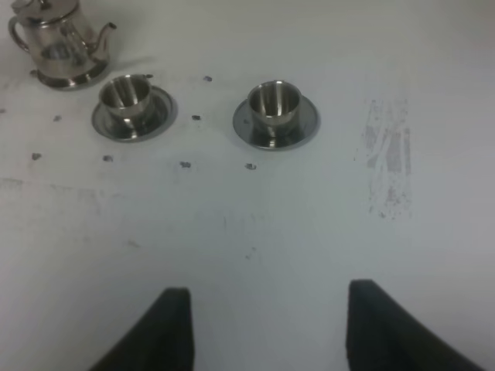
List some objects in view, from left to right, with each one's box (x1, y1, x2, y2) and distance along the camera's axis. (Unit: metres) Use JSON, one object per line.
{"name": "silver metal teapot", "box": [9, 0, 116, 88], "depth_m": 0.559}
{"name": "metal saucer", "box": [92, 87, 176, 143], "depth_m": 0.544}
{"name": "metal cup", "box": [99, 74, 155, 136], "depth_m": 0.538}
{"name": "metal saucer", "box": [233, 97, 319, 150], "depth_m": 0.520}
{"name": "metal cup", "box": [248, 80, 302, 138], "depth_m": 0.511}

